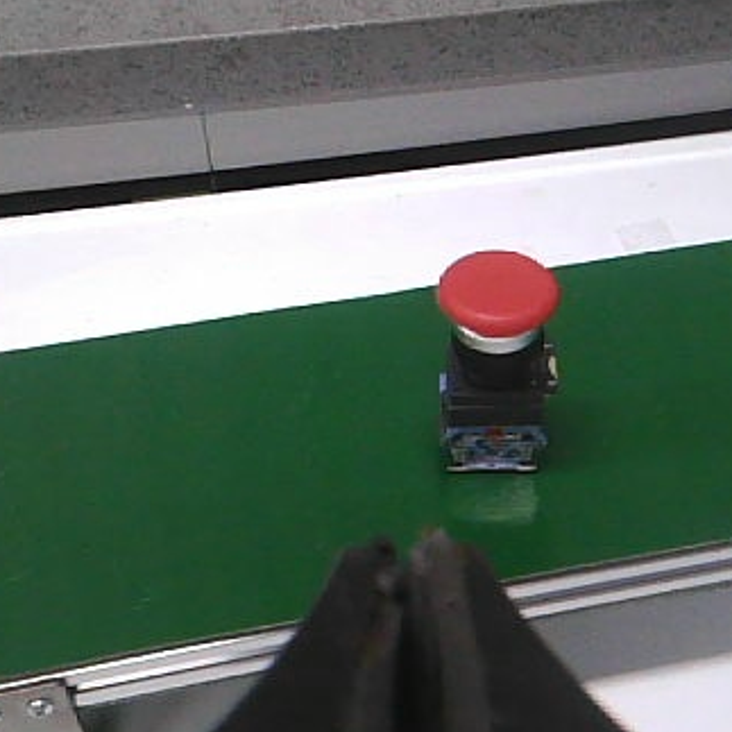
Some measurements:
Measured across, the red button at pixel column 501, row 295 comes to four centimetres.
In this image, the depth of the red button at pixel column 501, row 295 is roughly thirty-three centimetres.
